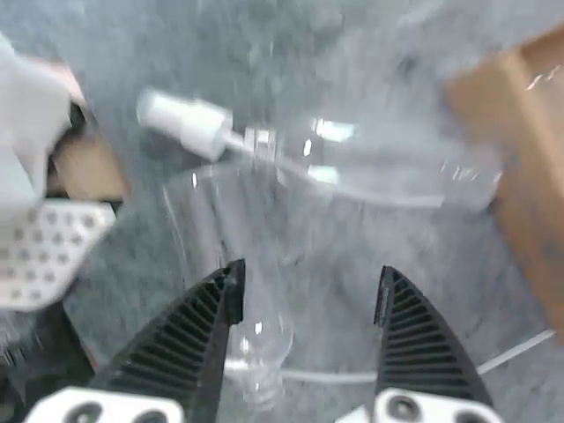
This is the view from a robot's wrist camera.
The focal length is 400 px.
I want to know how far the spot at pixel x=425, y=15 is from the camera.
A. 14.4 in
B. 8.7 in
B. 8.7 in

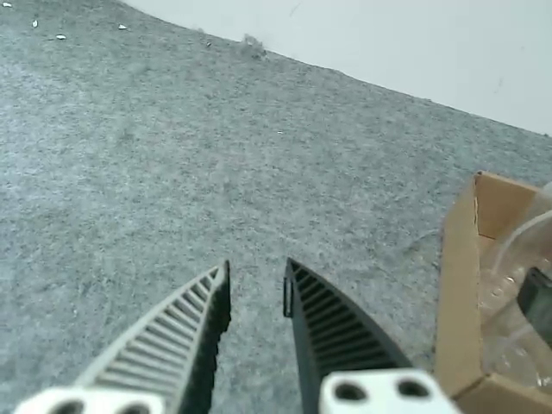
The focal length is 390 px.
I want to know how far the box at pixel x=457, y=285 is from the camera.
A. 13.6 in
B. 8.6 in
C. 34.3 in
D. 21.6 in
B. 8.6 in

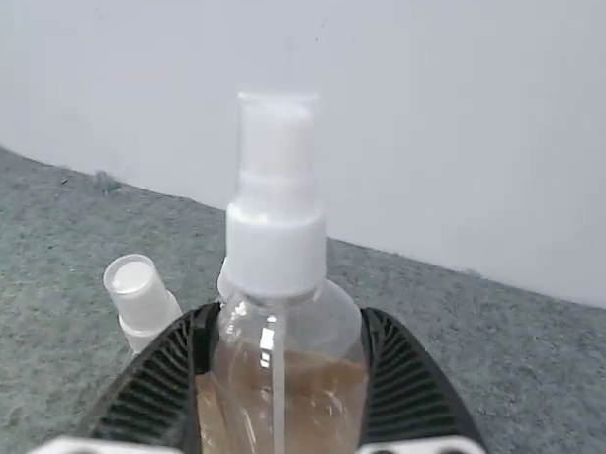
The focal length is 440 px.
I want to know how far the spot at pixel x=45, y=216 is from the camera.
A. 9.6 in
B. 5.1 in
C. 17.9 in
C. 17.9 in

